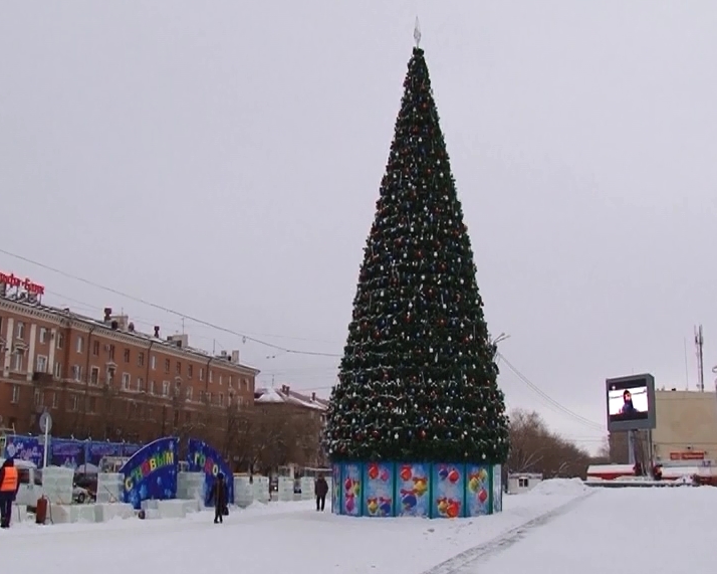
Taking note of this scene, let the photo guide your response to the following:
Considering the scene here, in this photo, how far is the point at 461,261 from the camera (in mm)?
24875

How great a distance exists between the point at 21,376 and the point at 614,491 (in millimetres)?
41465

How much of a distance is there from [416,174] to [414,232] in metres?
1.81

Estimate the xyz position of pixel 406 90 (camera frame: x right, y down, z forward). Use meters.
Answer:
(1.44, -5.89, 26.26)

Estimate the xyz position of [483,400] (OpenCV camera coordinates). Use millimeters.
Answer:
(3465, 3144, 24189)

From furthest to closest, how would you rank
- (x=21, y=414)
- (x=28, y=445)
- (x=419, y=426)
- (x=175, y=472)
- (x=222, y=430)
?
(x=222, y=430) > (x=21, y=414) > (x=28, y=445) > (x=175, y=472) > (x=419, y=426)

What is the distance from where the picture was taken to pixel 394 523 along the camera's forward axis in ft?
71.5

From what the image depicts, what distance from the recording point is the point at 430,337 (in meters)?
23.8

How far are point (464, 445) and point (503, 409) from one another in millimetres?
2255

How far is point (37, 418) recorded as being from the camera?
62.2 metres

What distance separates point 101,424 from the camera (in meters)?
63.1

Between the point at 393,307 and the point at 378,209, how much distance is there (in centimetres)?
305

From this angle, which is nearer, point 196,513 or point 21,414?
point 196,513

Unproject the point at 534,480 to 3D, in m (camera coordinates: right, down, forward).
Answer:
(11.22, 12.27, 55.57)

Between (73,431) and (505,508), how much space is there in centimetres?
3941

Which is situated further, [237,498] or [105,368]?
[105,368]

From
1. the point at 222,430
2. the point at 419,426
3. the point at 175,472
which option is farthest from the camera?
the point at 222,430

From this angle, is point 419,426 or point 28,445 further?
point 28,445

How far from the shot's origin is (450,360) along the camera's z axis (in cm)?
2369

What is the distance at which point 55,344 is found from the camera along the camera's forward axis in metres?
66.4

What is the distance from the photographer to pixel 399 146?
25.6m

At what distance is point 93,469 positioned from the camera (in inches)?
1678

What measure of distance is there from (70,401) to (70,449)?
24.8m
